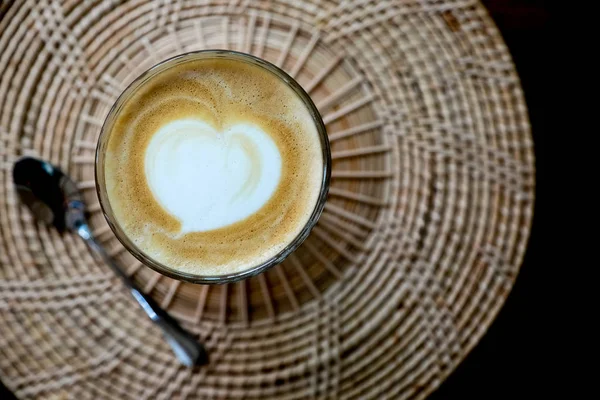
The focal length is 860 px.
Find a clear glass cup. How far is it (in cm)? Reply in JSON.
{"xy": [104, 144], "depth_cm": 32.8}
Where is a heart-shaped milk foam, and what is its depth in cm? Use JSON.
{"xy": [211, 172], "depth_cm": 32.8}
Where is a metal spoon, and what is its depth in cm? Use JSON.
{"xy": [71, 217], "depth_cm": 36.1}
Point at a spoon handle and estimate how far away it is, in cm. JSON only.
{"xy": [154, 311], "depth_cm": 35.9}
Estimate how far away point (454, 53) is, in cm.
36.3
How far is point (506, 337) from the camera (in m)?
0.474
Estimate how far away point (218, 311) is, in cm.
36.8
